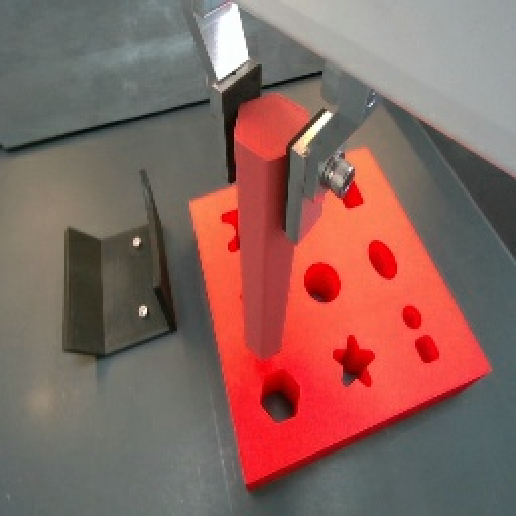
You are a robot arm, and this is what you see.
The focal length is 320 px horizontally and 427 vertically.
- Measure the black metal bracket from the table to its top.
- approximately 6.7 centimeters
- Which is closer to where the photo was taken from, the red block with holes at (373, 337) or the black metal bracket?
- the red block with holes
